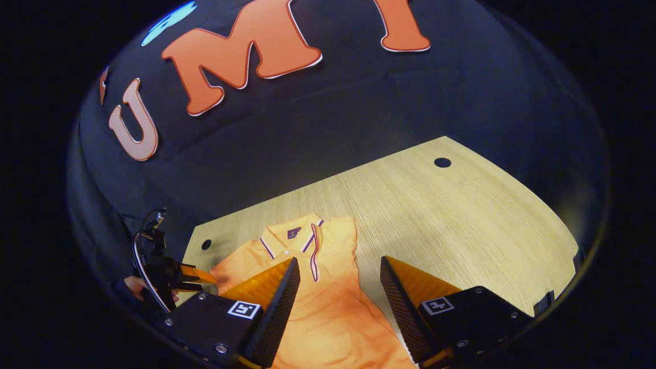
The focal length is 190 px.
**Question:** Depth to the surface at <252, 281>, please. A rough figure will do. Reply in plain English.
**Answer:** 10 centimetres, roughly.

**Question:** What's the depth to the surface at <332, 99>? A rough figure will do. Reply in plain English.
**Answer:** I'd say 40 centimetres.

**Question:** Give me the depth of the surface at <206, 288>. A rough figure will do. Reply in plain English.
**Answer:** Roughly 32 centimetres.

